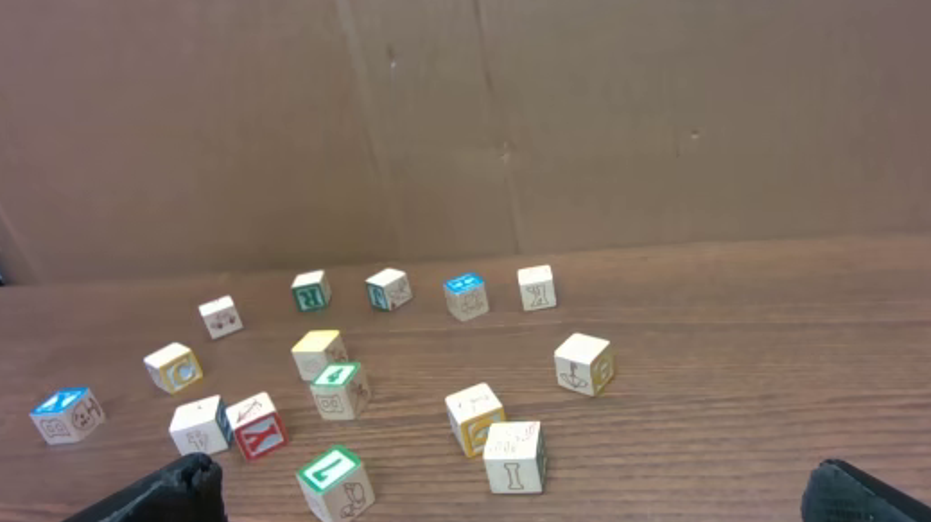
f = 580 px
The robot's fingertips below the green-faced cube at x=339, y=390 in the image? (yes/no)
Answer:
Yes.
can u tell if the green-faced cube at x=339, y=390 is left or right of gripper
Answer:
Pretty sure it's left.
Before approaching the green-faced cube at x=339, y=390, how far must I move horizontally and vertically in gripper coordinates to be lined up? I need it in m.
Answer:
You'd move 0.14 m left and 0.18 m down.
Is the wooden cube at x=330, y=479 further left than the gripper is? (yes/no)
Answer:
Yes
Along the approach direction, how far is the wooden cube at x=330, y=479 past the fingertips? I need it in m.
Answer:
The wooden cube at x=330, y=479 is 0.18 m ahead.
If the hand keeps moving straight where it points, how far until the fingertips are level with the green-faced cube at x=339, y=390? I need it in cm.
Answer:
Around 27 cm forward.
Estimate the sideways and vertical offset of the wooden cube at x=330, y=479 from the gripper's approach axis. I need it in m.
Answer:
Go 0.11 m left and 0.17 m down.
